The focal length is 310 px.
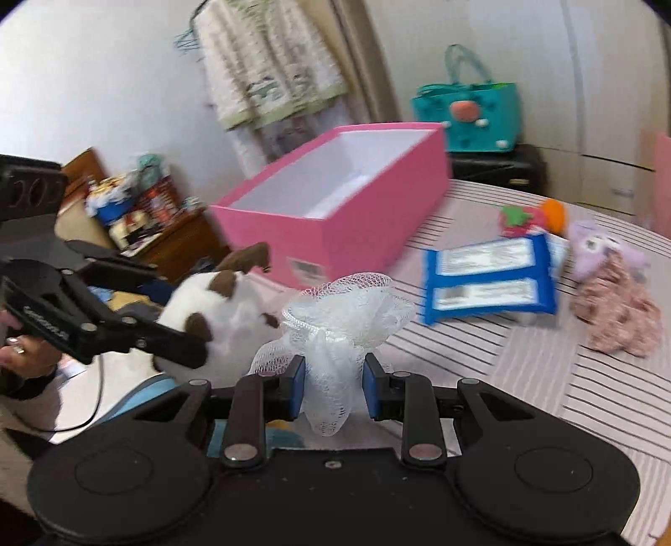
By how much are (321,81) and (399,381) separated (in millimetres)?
1348

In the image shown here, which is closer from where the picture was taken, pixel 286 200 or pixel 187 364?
pixel 187 364

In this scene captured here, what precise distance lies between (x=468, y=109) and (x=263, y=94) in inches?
29.60

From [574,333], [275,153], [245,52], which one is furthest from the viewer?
[275,153]

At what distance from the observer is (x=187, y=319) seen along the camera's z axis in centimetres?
16.5

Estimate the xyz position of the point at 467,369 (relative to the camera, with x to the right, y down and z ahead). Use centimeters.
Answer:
(11.1, 6.3, 23.3)

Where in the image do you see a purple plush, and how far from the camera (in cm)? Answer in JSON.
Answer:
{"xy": [596, 248], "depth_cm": 22.9}

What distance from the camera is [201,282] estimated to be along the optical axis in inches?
7.31

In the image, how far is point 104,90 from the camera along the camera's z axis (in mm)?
995

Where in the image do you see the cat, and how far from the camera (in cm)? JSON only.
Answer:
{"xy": [206, 311], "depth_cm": 17.0}

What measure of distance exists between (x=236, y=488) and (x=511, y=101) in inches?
41.38

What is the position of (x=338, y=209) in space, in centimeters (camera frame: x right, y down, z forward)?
(0.6, -7.4, 27.4)

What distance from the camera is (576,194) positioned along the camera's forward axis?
32.21 inches

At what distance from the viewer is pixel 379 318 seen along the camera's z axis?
150mm

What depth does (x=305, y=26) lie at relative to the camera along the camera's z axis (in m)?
0.939

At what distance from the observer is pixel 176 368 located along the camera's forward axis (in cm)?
16.6

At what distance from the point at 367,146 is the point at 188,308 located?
44.0 cm

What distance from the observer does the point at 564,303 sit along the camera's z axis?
24.0 cm

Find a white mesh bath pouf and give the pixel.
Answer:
(342,326)

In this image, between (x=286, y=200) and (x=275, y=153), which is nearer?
(x=286, y=200)
